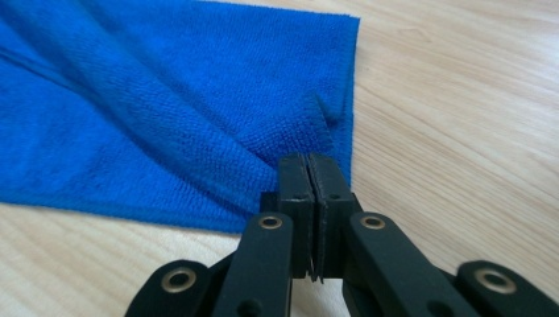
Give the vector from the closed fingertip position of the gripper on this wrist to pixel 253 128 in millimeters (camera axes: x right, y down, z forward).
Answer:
(-20, -19, 12)

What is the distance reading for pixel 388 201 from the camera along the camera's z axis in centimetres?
12.3

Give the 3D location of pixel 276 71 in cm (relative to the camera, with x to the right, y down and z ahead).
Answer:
(-0.2, -4.8, 16.1)

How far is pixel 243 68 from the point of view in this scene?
162mm

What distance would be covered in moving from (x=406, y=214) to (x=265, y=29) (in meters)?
0.13

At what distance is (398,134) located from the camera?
0.14 meters

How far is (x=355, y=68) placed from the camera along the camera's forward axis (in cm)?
16.5

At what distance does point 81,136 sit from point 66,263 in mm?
51

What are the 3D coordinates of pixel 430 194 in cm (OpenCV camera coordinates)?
(6.7, 1.6, 12.5)

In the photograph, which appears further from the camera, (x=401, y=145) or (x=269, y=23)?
(x=269, y=23)

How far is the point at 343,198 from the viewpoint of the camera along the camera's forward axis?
7.6 cm

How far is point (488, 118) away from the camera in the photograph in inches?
5.83

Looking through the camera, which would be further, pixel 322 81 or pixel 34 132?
pixel 322 81

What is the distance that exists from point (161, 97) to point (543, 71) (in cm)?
21.0

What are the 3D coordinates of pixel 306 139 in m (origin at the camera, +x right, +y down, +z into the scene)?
(0.011, -0.008, 0.117)

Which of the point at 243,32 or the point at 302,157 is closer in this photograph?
the point at 302,157

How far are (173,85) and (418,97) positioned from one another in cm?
13.1

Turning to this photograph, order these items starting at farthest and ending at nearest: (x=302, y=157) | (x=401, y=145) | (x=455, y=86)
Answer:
(x=455, y=86), (x=401, y=145), (x=302, y=157)

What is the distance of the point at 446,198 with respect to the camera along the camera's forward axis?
0.408ft

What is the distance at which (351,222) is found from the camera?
0.07 metres

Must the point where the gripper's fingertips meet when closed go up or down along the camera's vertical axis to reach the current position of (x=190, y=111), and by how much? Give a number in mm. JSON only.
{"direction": "up", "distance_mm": 26}

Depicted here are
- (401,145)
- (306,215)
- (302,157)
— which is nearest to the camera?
(306,215)

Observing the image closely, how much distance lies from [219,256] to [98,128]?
77 millimetres

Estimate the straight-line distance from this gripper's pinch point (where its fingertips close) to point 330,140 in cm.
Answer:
2.0

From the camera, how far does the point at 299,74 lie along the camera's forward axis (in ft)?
0.52

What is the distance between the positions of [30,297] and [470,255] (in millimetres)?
165

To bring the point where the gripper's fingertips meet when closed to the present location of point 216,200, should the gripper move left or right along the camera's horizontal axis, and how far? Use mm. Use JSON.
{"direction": "left", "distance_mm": 31}
